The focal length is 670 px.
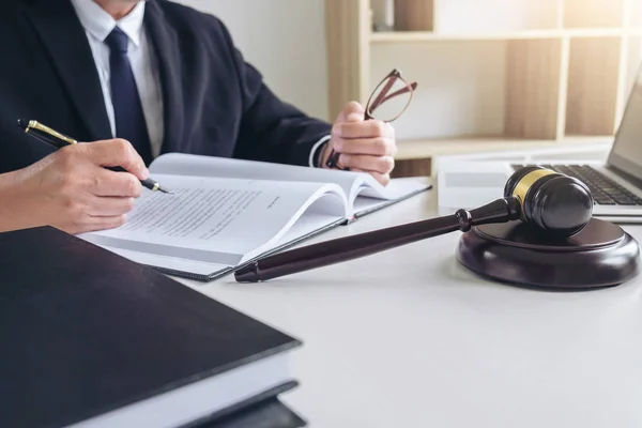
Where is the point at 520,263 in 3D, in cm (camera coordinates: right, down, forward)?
(18, 4, 60)

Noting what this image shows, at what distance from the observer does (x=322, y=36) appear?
2100 millimetres

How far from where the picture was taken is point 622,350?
1.57 feet

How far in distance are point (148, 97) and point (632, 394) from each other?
110 cm

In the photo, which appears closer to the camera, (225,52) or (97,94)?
(97,94)

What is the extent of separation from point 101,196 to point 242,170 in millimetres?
260

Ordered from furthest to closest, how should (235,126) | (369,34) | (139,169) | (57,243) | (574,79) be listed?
(574,79) → (369,34) → (235,126) → (139,169) → (57,243)

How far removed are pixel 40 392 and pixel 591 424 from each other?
292 mm

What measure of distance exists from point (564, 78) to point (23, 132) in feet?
5.33

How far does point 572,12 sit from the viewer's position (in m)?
2.23

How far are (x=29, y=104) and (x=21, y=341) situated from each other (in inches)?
35.7

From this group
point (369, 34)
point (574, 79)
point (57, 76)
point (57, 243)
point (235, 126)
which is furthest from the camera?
point (574, 79)

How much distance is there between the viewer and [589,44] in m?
2.22

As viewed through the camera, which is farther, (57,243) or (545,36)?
(545,36)

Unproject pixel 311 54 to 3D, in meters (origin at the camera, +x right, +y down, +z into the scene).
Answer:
(-0.03, -0.50, 2.11)

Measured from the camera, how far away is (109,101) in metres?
1.23

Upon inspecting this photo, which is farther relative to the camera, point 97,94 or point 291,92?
point 291,92

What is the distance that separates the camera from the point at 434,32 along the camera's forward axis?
1940 mm

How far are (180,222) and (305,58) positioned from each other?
1.40m

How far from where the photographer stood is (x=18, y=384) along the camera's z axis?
31 centimetres

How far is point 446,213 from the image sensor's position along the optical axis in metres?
0.90

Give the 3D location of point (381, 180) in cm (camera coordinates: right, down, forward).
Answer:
(10, -6, 110)

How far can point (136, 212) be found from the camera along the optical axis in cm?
87
